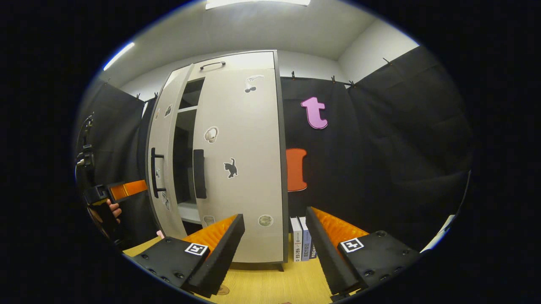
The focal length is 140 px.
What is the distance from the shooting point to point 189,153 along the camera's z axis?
658 mm

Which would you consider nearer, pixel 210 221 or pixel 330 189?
pixel 210 221

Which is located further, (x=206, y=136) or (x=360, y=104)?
(x=360, y=104)

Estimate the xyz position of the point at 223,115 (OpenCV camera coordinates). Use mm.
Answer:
(-142, -132, 364)

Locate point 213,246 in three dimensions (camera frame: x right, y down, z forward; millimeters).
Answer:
(-44, 79, 73)

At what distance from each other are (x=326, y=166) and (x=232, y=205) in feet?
2.266

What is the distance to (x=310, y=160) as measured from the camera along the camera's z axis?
83.4 cm

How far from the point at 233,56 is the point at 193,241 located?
27.12 inches

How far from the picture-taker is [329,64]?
151.0cm

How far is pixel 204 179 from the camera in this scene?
11.92 inches

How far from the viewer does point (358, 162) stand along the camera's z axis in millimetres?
829

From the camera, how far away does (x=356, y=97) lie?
867 mm

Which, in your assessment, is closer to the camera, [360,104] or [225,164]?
[225,164]

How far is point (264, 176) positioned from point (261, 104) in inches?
9.46

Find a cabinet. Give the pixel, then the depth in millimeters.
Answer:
[253, 169], 350 millimeters

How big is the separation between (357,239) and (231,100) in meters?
0.444

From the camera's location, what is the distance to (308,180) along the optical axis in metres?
0.825

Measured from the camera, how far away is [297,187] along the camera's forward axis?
2.666 ft
